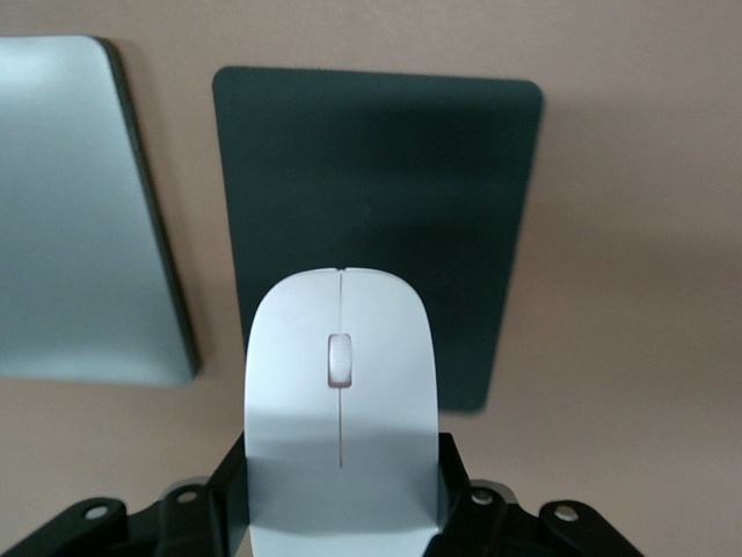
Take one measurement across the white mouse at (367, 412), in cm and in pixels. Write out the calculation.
True span ≈ 5.9 cm
Endpoints: (245, 412), (436, 412)
Apparent span = 436 − 245 = 191 px
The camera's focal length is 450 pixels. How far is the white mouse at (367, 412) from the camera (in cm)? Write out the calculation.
Distance = focal length × true span / apparent span = 450 × 5.9 / 191 = 13.9 cm
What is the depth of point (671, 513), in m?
0.334
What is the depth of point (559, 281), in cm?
25.7
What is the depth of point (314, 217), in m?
0.255
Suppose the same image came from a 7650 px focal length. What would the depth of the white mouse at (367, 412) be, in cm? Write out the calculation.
Distance = focal length × true span / apparent span = 7650 × 5.9 / 191 = 236.3 cm
